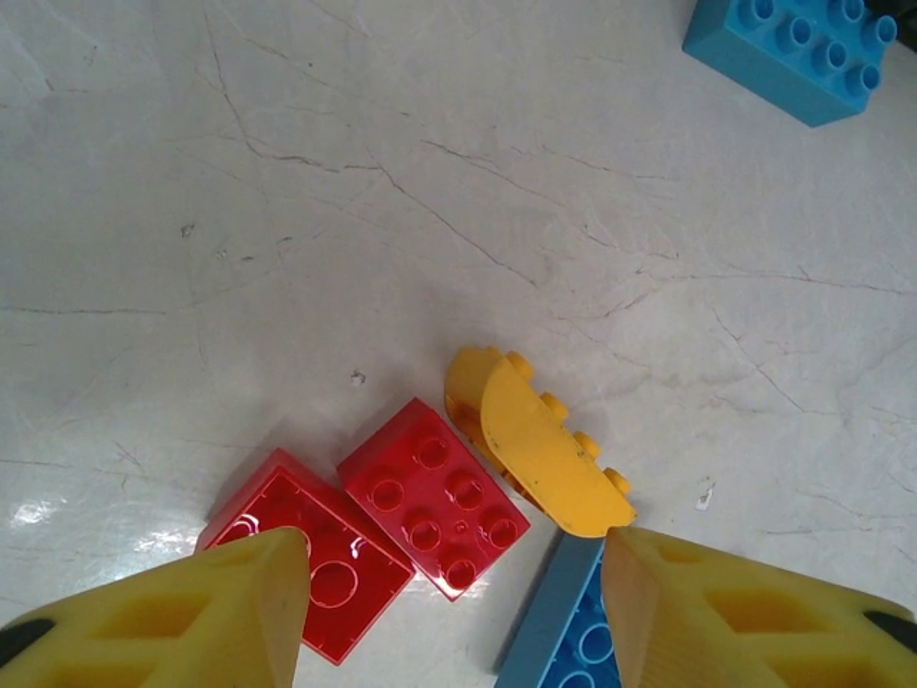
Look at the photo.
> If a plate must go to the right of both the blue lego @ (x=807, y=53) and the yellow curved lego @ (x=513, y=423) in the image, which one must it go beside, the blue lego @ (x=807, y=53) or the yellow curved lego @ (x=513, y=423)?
the blue lego
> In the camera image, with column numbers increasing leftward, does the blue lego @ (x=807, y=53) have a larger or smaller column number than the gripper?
smaller
